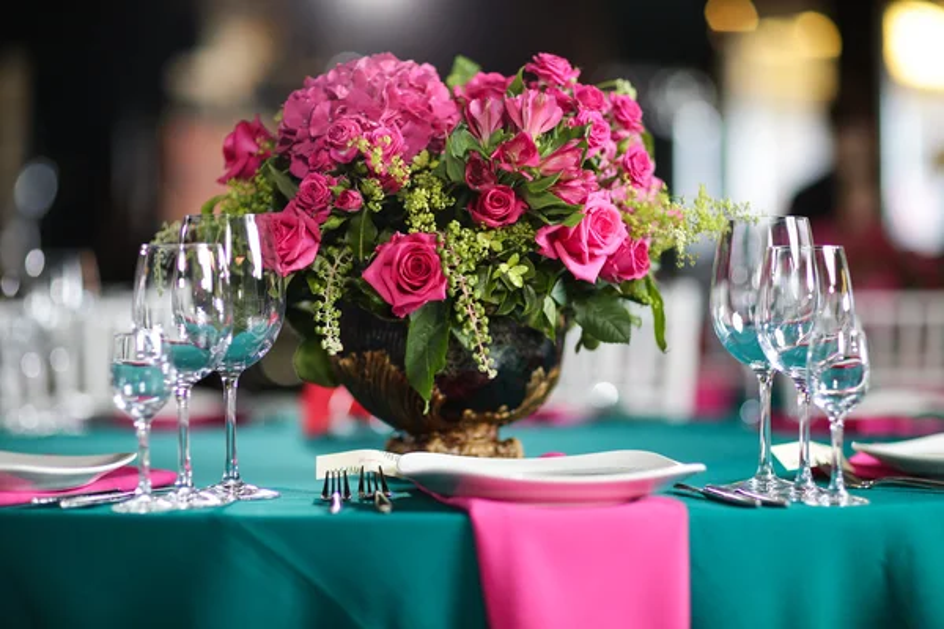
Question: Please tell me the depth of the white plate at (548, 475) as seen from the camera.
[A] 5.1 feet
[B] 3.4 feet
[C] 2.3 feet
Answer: A

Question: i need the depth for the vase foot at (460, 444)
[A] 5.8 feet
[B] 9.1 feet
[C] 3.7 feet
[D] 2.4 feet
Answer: A

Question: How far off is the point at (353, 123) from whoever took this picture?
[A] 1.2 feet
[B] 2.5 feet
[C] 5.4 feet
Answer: C

